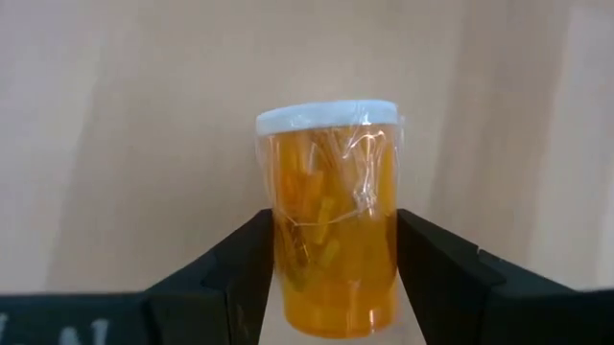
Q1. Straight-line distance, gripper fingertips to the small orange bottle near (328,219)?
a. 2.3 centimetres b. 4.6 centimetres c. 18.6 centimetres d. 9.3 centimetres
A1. a

